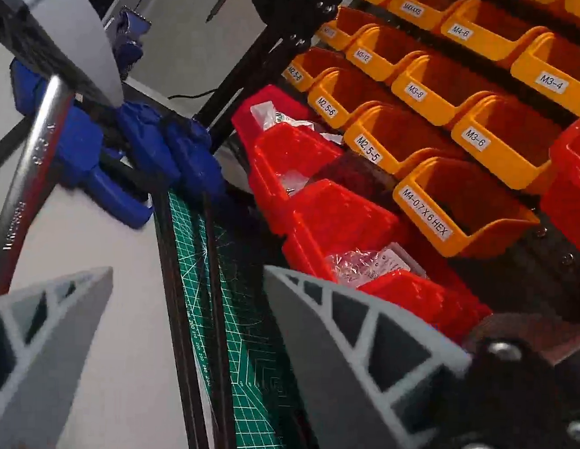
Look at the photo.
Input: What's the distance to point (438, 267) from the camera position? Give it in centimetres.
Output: About 41.7 cm.
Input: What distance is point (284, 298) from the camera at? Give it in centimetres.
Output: Approximately 10.8 cm.
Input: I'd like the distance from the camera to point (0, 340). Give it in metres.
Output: I'd estimate 0.080 m.
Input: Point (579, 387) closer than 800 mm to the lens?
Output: Yes
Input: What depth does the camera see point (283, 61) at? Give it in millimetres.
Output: It's 543 mm away.
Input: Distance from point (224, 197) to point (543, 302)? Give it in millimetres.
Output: That's roughly 321 mm.
